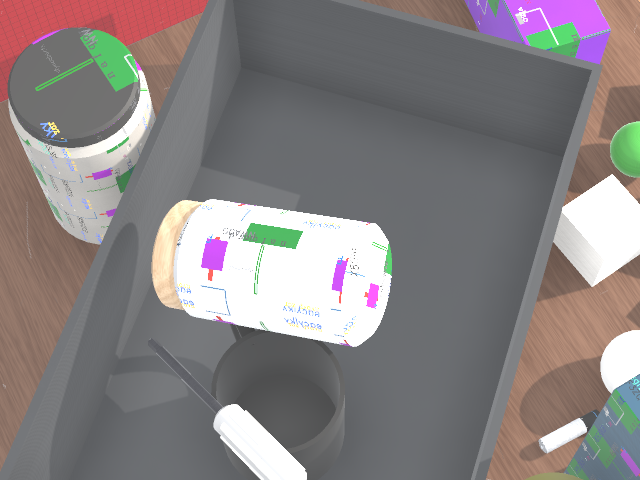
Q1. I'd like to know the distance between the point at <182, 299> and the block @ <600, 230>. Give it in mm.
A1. 288 mm

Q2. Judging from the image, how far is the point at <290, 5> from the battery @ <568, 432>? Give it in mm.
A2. 340 mm

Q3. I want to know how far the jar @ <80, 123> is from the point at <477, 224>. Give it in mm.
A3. 295 mm

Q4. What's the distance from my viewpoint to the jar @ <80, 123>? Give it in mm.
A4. 788 mm

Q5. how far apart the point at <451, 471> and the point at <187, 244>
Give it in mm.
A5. 234 mm

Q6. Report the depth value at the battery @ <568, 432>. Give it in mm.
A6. 849 mm

